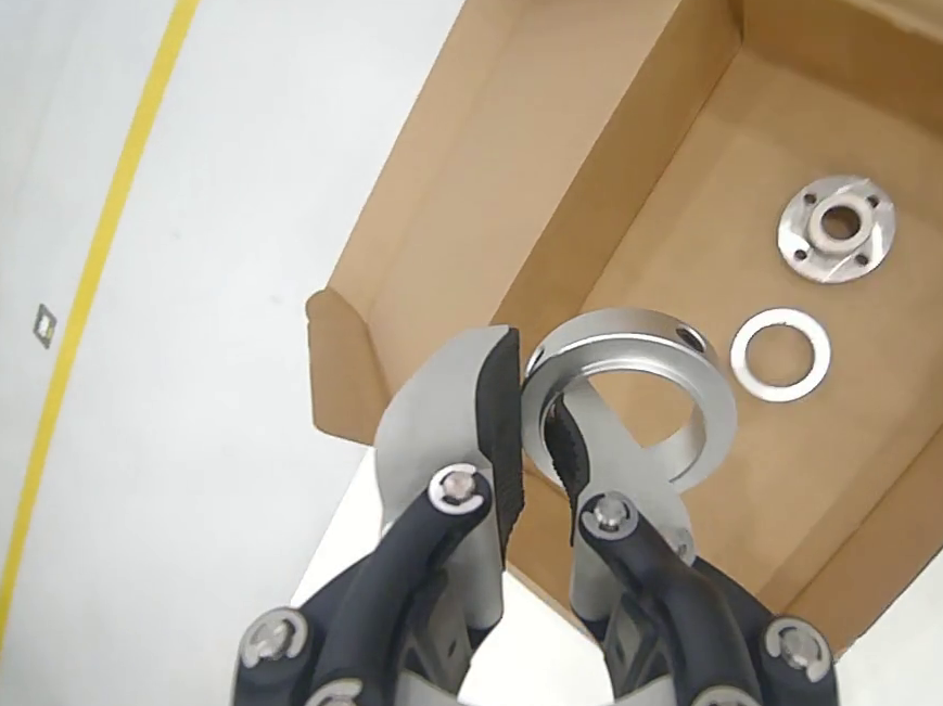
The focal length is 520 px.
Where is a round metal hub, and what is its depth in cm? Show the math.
Position in the image: (838, 225)
Opposite edges: (778, 229), (894, 229)
Size in pixels = 894 - 778 = 116 px
Physical size: about 5.6 cm
Depth = focal length * physical size / size in pixels = 520 * 5.6 / 116 = 25.1 cm
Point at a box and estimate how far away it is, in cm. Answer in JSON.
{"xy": [611, 133], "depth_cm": 26.2}
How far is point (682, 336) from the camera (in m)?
0.11
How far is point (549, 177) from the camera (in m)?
0.28
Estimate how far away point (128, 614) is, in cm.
160.3
